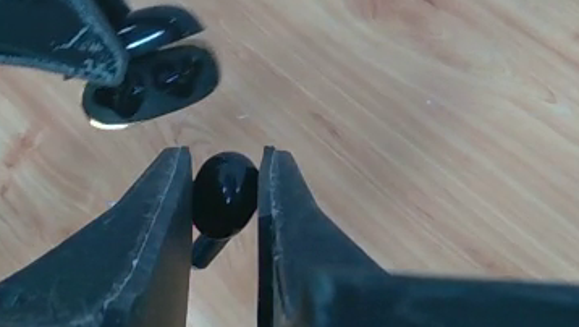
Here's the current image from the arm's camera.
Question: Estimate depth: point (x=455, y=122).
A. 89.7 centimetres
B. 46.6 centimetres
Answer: B. 46.6 centimetres

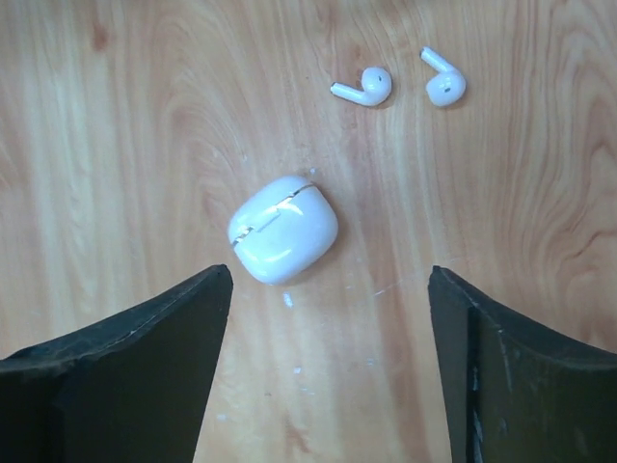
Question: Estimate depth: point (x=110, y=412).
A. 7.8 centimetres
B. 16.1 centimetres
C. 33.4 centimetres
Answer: A. 7.8 centimetres

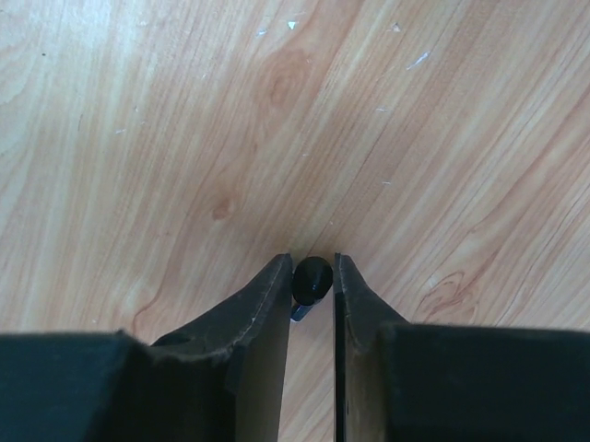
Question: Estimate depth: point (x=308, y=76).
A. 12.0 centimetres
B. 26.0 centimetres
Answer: A. 12.0 centimetres

